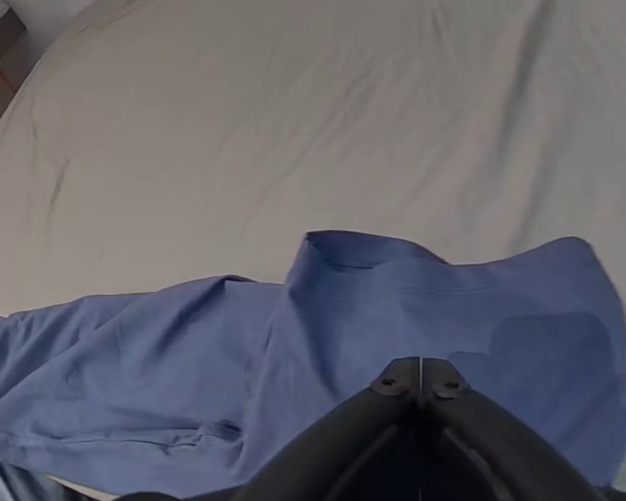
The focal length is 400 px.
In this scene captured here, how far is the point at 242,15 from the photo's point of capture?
0.568m

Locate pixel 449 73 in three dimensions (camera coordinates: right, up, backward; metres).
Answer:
(0.120, 0.161, -0.325)

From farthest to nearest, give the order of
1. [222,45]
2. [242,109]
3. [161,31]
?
[161,31], [222,45], [242,109]

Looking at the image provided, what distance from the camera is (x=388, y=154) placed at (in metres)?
0.312

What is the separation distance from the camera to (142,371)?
302mm

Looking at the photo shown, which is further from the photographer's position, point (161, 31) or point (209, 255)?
point (161, 31)

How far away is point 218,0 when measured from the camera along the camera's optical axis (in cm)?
65.2

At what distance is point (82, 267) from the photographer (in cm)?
42.7

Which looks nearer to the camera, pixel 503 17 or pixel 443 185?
pixel 443 185

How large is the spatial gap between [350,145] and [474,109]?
111 millimetres

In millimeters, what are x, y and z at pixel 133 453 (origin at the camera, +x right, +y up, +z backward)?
(-152, -163, -286)

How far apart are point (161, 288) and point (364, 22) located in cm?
36.4

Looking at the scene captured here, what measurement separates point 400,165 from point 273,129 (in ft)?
0.484

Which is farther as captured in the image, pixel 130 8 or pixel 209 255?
pixel 130 8

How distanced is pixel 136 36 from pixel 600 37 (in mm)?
867

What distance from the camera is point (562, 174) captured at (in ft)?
0.776

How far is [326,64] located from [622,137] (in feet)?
1.008

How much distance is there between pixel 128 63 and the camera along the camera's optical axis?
683 mm

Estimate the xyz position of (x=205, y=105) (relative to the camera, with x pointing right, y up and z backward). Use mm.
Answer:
(-138, 170, -465)

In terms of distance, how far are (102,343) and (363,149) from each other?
0.931 feet

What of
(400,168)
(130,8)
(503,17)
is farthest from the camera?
(130,8)

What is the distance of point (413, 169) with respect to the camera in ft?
0.966

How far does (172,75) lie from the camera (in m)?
0.555
